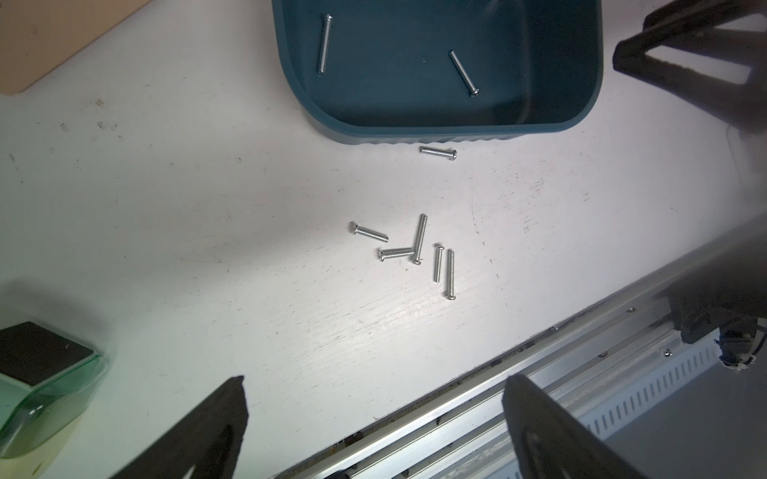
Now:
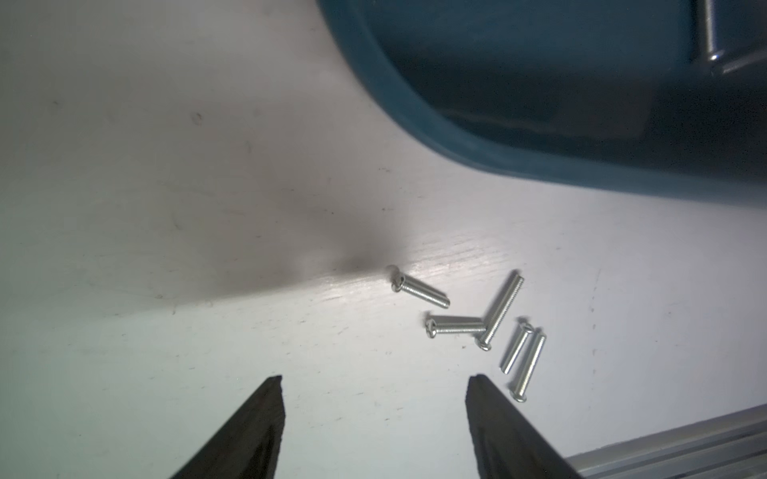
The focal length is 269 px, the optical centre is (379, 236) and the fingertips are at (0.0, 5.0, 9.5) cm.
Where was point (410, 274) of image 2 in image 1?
[361, 225]
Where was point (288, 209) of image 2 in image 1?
[288, 198]
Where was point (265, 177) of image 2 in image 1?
[274, 184]
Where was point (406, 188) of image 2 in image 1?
[348, 177]
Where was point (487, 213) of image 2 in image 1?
[396, 184]
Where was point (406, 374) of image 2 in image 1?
[374, 294]
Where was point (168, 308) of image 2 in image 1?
[225, 268]
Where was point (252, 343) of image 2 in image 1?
[275, 285]
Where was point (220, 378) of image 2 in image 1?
[257, 315]
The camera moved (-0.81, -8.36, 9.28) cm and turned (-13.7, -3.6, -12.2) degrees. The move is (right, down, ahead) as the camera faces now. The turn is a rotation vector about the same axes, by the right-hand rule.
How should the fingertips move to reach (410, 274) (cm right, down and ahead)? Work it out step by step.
Same point in image 1: (361, 225)
Lens distortion: small
With the camera's turn undone = (361, 225) rotated by (13.7, 3.6, 12.2) degrees = (387, 157)
Shift in y = 157 - 274 = -117 px
Pixels from centre = 157 - 236 = -79 px
Depth = (focal length × move down - pixels from centre × move ahead) / shift = (269 × (-8.36) - (-79) × 9.28) / (-117) = (-2248.84 - (-733.12)) / (-117) = -1515.72 / (-117) = 13.0 cm
Right of the camera = (x - centre x) × depth / focal length = (410 - 379) × 13.0 / 269 = 1.5 cm
Down from the camera = (y - centre y) × depth / focal length = (274 - 236) × 13.0 / 269 = 1.8 cm
Offset = (right, down, depth) - fingertips = (1.5, 1.8, 13.0) - (0.0, 5.0, 9.5) = (1.5, -3.2, 3.5) cm
Between the fingers? no
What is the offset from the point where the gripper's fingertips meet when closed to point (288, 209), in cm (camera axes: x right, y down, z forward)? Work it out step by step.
Same point in image 1: (288, 198)
Lens distortion: small
With the camera's turn undone = (288, 198) rotated by (13.7, 3.6, 12.2) degrees = (318, 112)
Shift in y = 112 - 209 = -97 px
Pixels from centre = 112 - 236 = -124 px
Depth = (focal length × move down - pixels from centre × move ahead) / shift = (269 × (-8.36) - (-124) × 9.28) / (-97) = (-2248.84 - (-1150.72)) / (-97) = -1098.12 / (-97) = 11.3 cm
Right of the camera = (x - centre x) × depth / focal length = (288 - 379) × 11.3 / 269 = -3.8 cm
Down from the camera = (y - centre y) × depth / focal length = (209 - 236) × 11.3 / 269 = -1.1 cm
Offset = (right, down, depth) - fingertips = (-3.8, -1.1, 11.3) - (0.0, 5.0, 9.5) = (-3.8, -6.1, 1.8) cm
Between the fingers? no
